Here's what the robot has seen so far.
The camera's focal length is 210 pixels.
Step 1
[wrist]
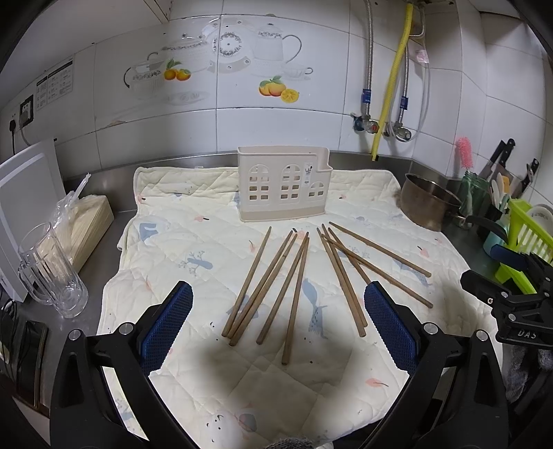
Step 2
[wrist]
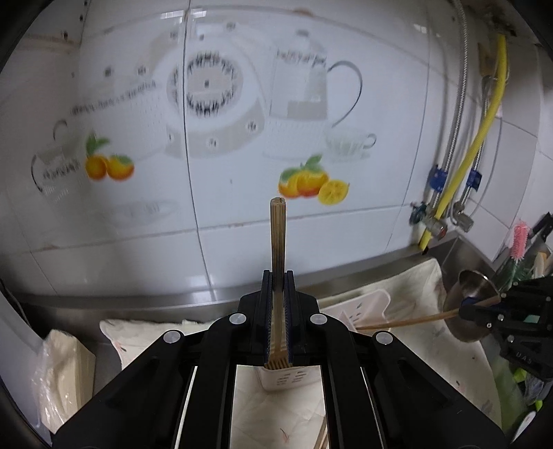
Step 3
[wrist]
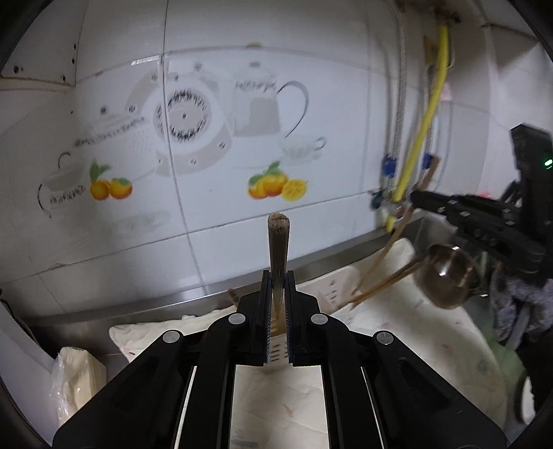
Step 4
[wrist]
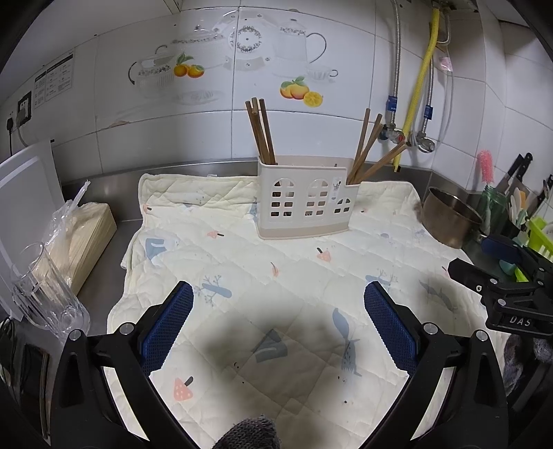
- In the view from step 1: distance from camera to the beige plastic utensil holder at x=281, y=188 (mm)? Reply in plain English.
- The beige plastic utensil holder at x=281, y=188 is at a depth of 413 millimetres.
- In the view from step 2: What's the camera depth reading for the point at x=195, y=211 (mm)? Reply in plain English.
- The photo places the point at x=195, y=211 at a depth of 232 millimetres.
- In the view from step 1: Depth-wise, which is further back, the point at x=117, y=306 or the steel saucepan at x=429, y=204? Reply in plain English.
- As for the point at x=117, y=306 and the steel saucepan at x=429, y=204, the farther away is the steel saucepan at x=429, y=204.
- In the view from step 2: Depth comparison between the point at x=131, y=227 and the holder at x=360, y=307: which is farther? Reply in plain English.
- Of the pair the point at x=131, y=227 and the holder at x=360, y=307, the one farther out is the holder at x=360, y=307.
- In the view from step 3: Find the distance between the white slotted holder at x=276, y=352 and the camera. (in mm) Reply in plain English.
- The z-distance from the camera to the white slotted holder at x=276, y=352 is 267 millimetres.
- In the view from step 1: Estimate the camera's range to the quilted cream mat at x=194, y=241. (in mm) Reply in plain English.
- The distance from the camera to the quilted cream mat at x=194, y=241 is 365 millimetres.
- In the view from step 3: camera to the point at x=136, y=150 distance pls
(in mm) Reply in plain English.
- From the lens, the point at x=136, y=150 is about 209 millimetres away.
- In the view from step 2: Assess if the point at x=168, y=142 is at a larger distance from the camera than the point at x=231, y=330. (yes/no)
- Yes
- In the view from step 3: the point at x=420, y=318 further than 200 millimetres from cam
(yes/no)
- Yes
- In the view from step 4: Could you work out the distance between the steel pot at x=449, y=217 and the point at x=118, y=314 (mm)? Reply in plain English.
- The actual distance between the steel pot at x=449, y=217 and the point at x=118, y=314 is close to 648 millimetres.
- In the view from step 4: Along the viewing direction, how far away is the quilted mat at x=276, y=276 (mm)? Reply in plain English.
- The z-distance from the camera to the quilted mat at x=276, y=276 is 319 millimetres.
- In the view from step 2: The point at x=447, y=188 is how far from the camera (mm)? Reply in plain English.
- From where the picture was taken, the point at x=447, y=188 is about 332 millimetres away.
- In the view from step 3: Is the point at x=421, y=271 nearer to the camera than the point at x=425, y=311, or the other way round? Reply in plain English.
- The nearer to the camera, of the point at x=425, y=311 and the point at x=421, y=271, is the point at x=425, y=311.
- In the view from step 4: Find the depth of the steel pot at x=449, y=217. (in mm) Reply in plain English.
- The steel pot at x=449, y=217 is at a depth of 374 millimetres.
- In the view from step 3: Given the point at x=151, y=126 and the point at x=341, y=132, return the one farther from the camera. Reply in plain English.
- Measured from the camera, the farther of the point at x=151, y=126 and the point at x=341, y=132 is the point at x=341, y=132.
